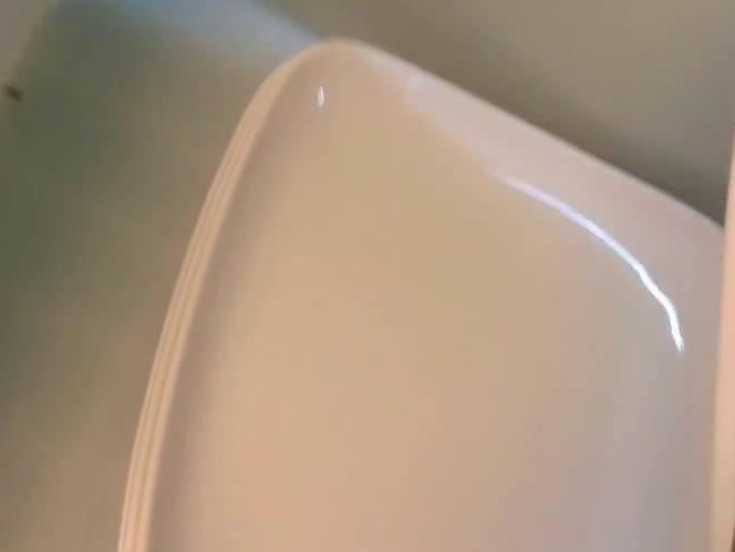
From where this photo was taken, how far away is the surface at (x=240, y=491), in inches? The surface at (x=240, y=491) sits about 12.6 inches away.
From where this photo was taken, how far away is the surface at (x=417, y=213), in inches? The surface at (x=417, y=213) sits about 14.7 inches away.
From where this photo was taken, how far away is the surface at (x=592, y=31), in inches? The surface at (x=592, y=31) sits about 14.4 inches away.
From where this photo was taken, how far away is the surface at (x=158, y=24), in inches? The surface at (x=158, y=24) sits about 14.8 inches away.
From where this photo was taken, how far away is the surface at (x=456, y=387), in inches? The surface at (x=456, y=387) sits about 14.4 inches away.
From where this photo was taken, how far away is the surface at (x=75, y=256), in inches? The surface at (x=75, y=256) sits about 13.4 inches away.
